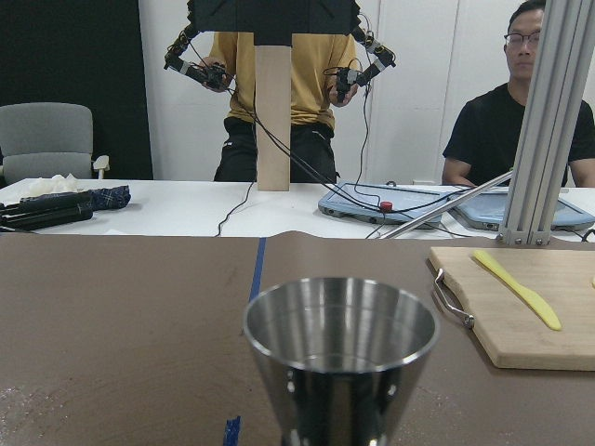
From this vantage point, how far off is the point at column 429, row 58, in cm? about 237 cm
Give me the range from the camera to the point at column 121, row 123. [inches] about 89 in
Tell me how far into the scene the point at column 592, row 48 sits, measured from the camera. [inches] about 22 in
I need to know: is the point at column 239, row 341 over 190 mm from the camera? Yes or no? yes
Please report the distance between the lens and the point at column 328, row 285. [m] about 0.25 m
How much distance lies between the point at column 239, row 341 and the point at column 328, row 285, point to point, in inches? about 8 in
